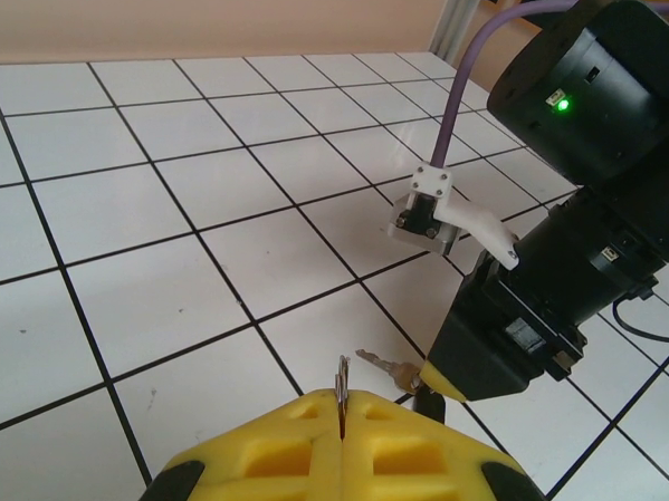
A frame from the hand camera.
Distance from camera to the surface at (321,23) minus distance to the surface at (58,42): what is it, in mm? Number only.
191
I'd like the distance from the camera to the surface at (526,418). [mm] Number only.
318
Please tell me the depth of the surface at (405,363) as seen from the camera. [mm] Number only.
325
Is the surface at (622,129) less than 400 millimeters out from the lens? Answer yes or no.
Yes.
Depth reading at the surface at (325,434), in mm? Number only.
72
dist the surface at (321,23) to the surface at (58,42), in mm? Number only.
370
Compute the depth of the surface at (287,430) in camera coordinates. [mm] Number only.
73
Q: distance between the surface at (325,434) and the surface at (622,129), in mm? Number only.
187
